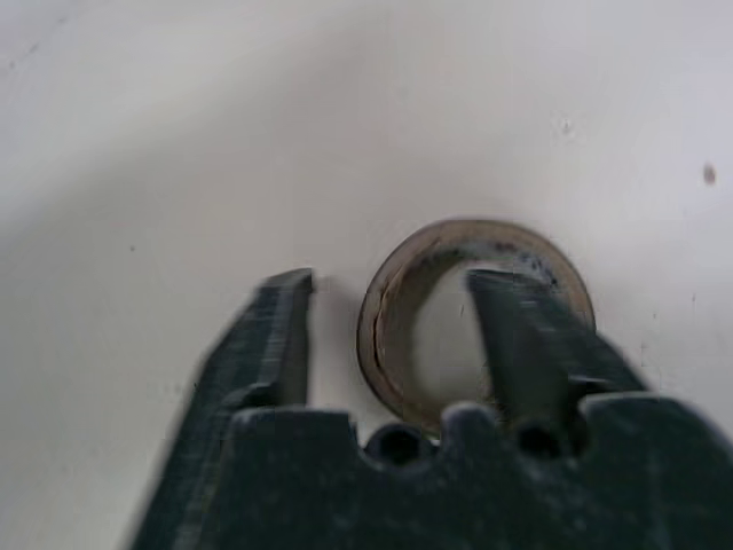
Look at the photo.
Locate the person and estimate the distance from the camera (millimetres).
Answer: No person in view, so I can't say.
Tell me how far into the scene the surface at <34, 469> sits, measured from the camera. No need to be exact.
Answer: Roughly 104 mm.
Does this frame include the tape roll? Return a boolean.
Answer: True
